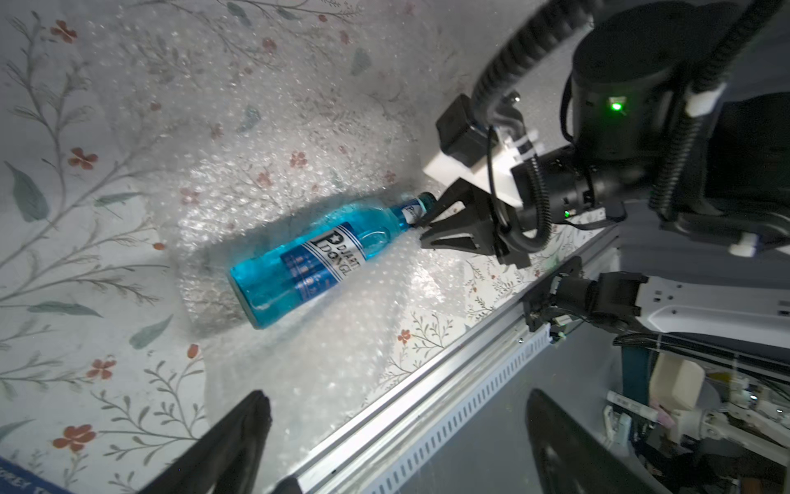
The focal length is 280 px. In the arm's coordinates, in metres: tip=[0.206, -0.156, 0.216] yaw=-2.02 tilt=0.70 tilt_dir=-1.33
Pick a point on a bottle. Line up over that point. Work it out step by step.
Bottle: at (278, 280)
Going straight down, the gripper lands at: (293, 307)
Offset right in the picture ≈ -0.011 m
Offset up in the picture ≈ 0.021 m
Picture right, in the arm's axes = (cos(yaw), sin(yaw)) = (cos(-2.02), sin(-2.02)) = (-0.434, -0.901)
Picture up, in the arm's axes = (-sin(yaw), cos(yaw)) = (0.901, -0.434)
Move = offset right * picture right + offset up * picture up = -0.011 * (-0.434, -0.901) + 0.021 * (0.901, -0.434) = (0.024, 0.001) m
Target = tip + move = (0.206, -0.156) + (0.024, 0.001) = (0.230, -0.155) m
Distance to move = sqrt(0.024^2 + 0.001^2) = 0.024 m
Lined up before the move (within 0.02 m)? 0.024 >= 0.02, so no
